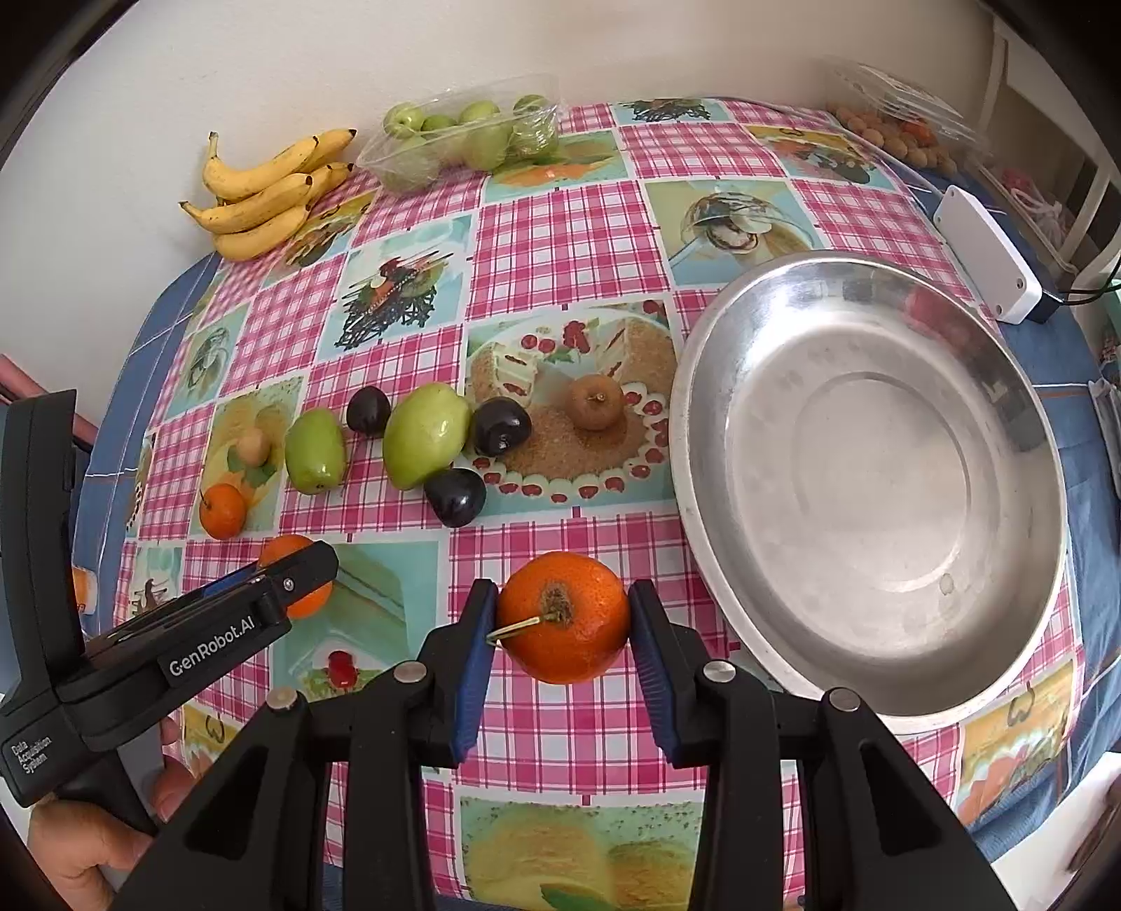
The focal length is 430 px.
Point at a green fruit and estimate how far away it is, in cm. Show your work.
Location: (426, 432)
Opposite edges: (385, 466), (464, 399)
Apparent span = sqrt((464 - 385)**2 + (466 - 399)**2) = 104 px
Physical span ~ 4.8 cm
Depth = focal length * physical span / apparent span = 430 * 4.8 / 104 = 19.8 cm
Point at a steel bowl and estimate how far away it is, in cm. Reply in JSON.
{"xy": [866, 460], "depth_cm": 16.6}
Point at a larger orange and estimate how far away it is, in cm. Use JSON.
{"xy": [578, 599], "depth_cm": 10.3}
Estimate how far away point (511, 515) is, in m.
0.193
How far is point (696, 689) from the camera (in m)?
0.073
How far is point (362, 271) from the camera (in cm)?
28.3
